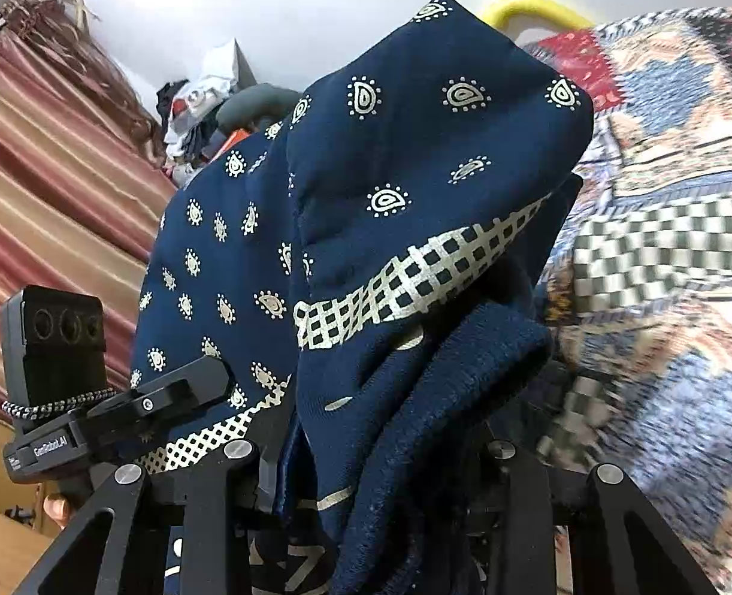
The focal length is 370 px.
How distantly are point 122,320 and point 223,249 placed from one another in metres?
1.654

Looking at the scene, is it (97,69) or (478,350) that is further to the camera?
(97,69)

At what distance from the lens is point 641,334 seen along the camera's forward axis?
20.4 centimetres

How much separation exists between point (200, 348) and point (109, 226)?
5.590 feet

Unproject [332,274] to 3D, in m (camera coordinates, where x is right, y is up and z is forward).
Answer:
(-0.008, 0.005, 0.086)

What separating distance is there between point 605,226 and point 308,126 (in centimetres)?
27.8

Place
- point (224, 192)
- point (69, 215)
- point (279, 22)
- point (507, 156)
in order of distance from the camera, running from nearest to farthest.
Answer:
point (507, 156) → point (224, 192) → point (279, 22) → point (69, 215)

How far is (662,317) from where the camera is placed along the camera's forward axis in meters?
0.193

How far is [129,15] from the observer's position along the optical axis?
111.1 centimetres

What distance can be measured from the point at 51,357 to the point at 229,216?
0.505ft

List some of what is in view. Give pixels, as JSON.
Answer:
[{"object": "patchwork quilt", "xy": [722, 227]}]

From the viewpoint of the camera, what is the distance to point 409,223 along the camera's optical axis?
7.9cm

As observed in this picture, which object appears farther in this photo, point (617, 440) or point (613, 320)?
point (613, 320)

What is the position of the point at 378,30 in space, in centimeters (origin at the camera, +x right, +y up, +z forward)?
(4.7, 91.8, 103.5)

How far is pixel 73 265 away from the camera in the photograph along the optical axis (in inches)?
49.46

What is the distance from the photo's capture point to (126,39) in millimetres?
1254

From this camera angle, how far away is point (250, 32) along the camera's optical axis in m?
1.156

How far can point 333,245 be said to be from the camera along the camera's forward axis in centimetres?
8.7
